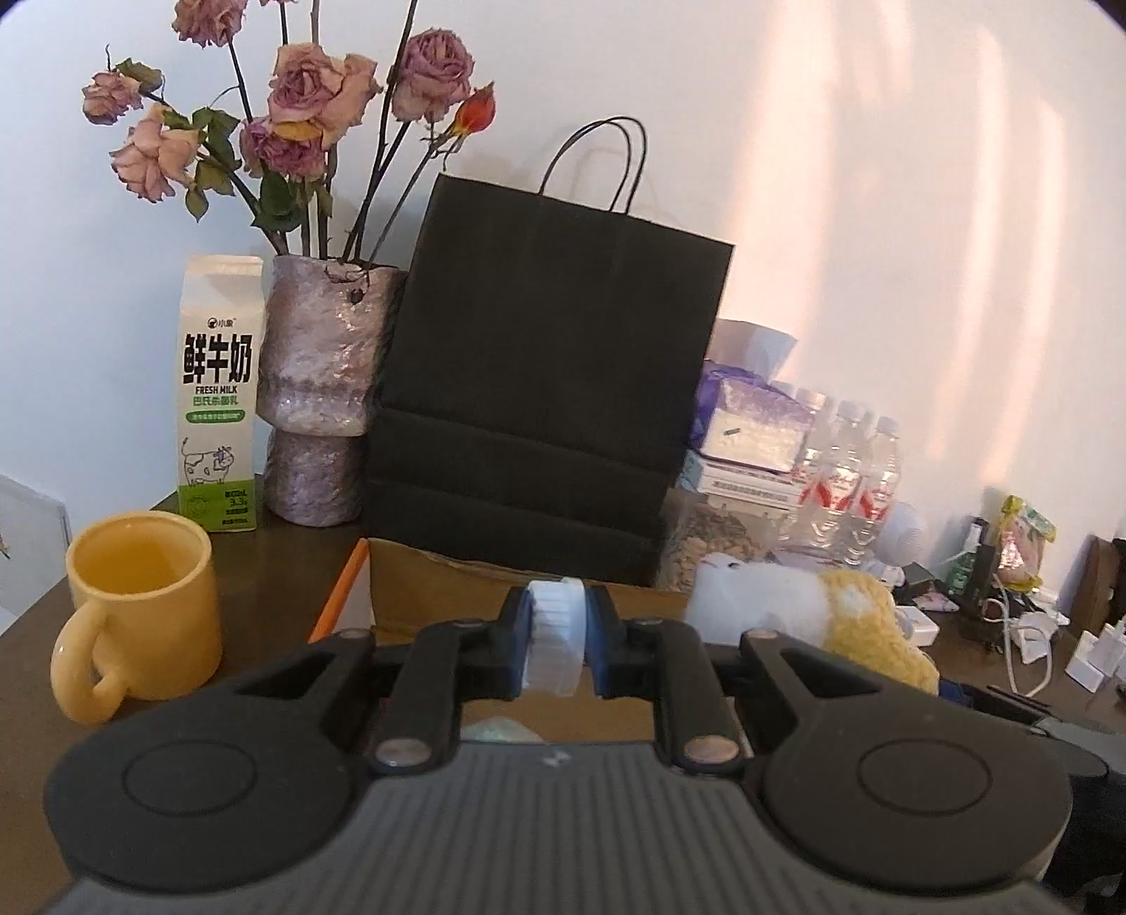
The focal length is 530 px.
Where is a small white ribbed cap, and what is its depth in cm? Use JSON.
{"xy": [557, 645], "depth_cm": 13.4}
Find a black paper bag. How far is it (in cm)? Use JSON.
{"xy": [542, 388], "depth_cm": 42.4}
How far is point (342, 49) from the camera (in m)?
0.395
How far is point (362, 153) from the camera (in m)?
0.433
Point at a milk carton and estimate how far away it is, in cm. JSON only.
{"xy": [219, 395], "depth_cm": 35.5}
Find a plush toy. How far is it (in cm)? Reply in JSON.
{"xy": [796, 606], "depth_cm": 20.6}
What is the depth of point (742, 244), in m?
0.500
